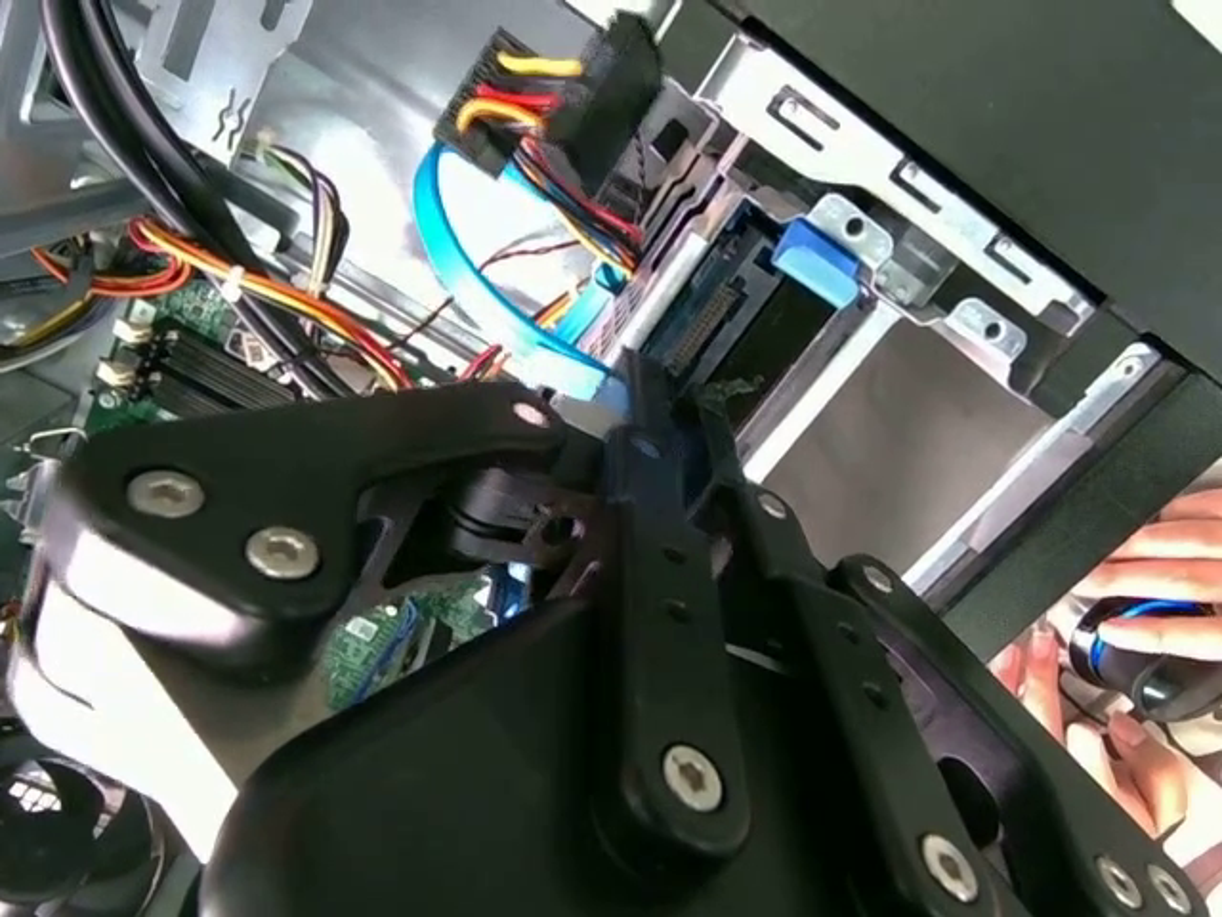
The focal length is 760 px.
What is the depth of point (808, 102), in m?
0.12
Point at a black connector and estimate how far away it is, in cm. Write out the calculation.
Pixel: (608, 100)
Opposite edges: (570, 81), (642, 122)
Size in pixels = √((642 − 570)² + (122 − 81)²) = 83 px
Real size ≈ 1.3 cm
Distance from the camera = focal length × real size ÷ size in pixels = 760 × 1.3 ÷ 83 = 11.9 cm
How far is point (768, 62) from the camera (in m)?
0.12
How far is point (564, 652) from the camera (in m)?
0.08
